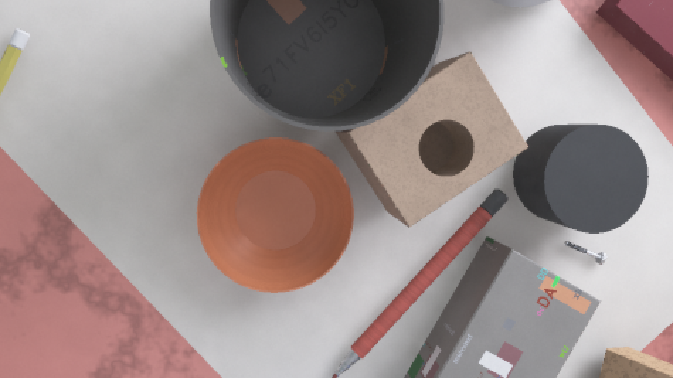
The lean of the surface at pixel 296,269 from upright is 41 deg.
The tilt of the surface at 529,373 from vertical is 90 deg.
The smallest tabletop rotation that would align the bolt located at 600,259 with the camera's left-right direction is 24 deg.
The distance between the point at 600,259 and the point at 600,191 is 63 millimetres.
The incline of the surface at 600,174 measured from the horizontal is 0 deg.
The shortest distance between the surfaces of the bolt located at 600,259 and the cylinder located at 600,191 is 11 millimetres.
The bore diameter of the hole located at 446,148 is 28 millimetres.
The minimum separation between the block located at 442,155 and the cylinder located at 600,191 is 18 millimetres.
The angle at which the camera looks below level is 82 deg.
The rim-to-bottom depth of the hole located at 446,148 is 36 millimetres.
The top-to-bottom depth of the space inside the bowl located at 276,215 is 22 millimetres.
